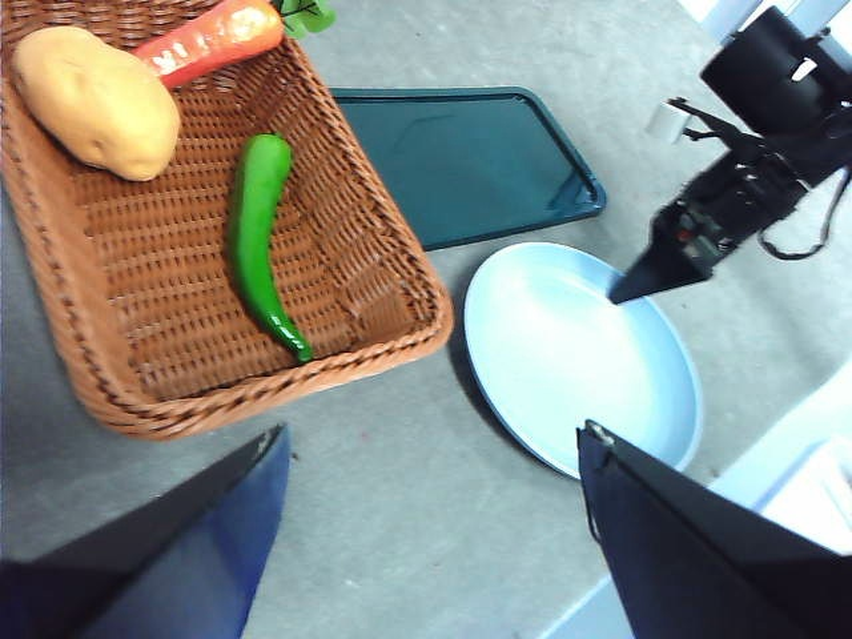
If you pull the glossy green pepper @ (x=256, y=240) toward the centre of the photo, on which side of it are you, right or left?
Right
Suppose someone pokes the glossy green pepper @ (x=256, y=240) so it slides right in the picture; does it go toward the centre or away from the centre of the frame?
Toward the centre
